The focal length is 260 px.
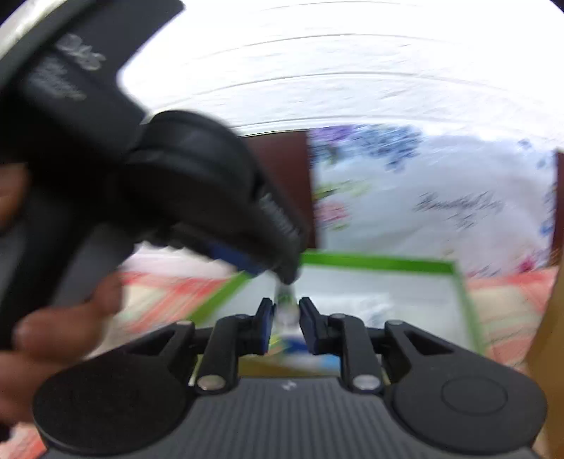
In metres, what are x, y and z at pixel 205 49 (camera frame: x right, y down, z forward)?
(-0.152, -0.356, 0.367)

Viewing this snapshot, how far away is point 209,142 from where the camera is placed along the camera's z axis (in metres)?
0.061

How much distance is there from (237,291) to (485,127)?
0.475 meters

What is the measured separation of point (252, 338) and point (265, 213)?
4.4 cm

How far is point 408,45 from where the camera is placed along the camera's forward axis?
305 millimetres

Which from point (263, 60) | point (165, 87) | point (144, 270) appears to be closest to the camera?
point (263, 60)

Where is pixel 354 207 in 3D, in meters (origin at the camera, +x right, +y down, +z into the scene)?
(0.099, -0.056, 0.389)

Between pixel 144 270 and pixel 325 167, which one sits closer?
pixel 325 167

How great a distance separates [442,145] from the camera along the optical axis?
331 millimetres

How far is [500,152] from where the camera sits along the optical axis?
0.307m

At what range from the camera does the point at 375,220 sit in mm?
388

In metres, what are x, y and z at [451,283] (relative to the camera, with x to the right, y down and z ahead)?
(0.212, 0.051, 0.295)

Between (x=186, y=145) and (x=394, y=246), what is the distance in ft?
1.277

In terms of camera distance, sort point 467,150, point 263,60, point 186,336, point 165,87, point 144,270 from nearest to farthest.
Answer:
point 186,336
point 467,150
point 263,60
point 165,87
point 144,270

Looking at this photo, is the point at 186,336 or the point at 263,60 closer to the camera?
the point at 186,336

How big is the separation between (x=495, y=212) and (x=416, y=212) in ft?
0.496

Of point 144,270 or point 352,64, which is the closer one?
point 352,64

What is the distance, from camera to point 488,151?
0.313 metres

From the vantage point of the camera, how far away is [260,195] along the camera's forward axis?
0.265ft

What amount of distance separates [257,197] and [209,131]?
0.087 ft

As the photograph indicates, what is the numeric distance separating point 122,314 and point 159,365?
1.303ft

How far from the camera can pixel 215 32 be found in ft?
1.154

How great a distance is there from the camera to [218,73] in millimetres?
380
